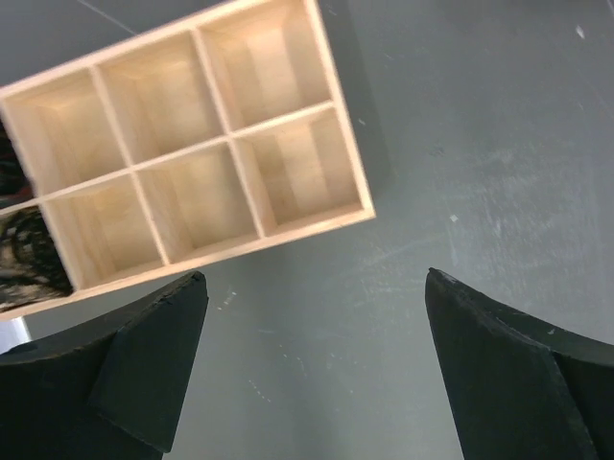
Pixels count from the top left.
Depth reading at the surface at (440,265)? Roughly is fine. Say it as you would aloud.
thirty-one centimetres
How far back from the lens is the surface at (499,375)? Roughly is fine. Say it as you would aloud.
nine centimetres
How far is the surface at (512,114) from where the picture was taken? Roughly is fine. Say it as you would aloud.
twenty-eight centimetres
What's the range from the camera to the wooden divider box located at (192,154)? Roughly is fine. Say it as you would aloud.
twenty-seven centimetres
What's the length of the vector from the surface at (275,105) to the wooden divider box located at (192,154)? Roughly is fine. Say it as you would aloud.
eight centimetres
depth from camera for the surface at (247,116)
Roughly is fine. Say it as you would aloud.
thirty centimetres
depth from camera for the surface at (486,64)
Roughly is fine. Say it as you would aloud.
twenty-eight centimetres
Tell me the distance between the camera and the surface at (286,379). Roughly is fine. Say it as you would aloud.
thirty-four centimetres
